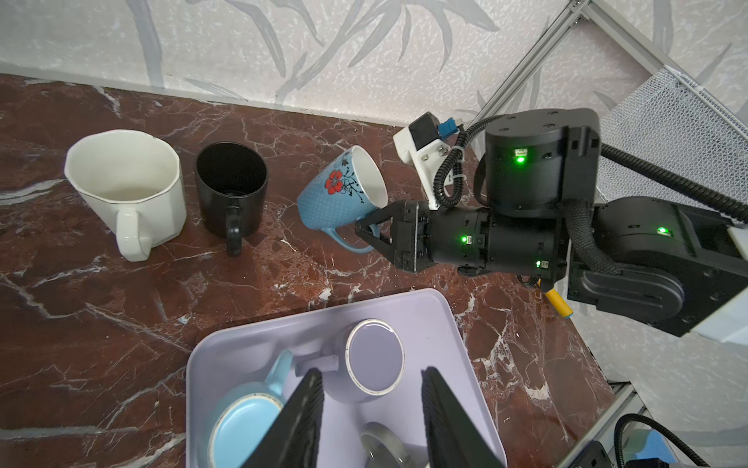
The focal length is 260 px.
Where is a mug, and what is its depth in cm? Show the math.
Location: (336, 198)
Endpoints: (328, 235), (371, 157)
Span in pixels = √((371 − 328)² + (235 − 157)²) = 89 px
Actual span ≈ 10.9 cm
Distance = focal length × actual span / span in pixels = 260 × 10.9 / 89 = 31.8 cm
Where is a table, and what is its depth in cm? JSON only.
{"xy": [121, 303], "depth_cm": 29.0}
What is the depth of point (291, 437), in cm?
6.3
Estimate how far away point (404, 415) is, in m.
0.358
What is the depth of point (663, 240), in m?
0.164
